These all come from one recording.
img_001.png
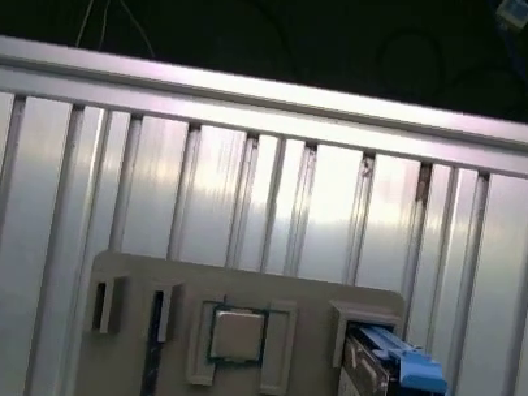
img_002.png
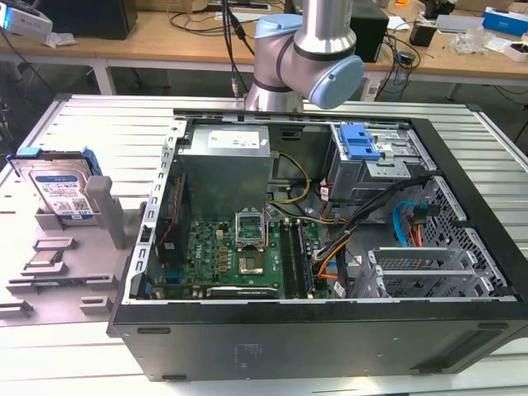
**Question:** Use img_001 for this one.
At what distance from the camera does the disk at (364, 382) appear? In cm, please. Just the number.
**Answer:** 22.8

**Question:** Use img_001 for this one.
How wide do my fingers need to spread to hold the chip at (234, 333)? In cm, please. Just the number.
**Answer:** 3.2

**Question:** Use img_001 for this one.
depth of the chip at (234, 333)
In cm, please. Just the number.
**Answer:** 32.9

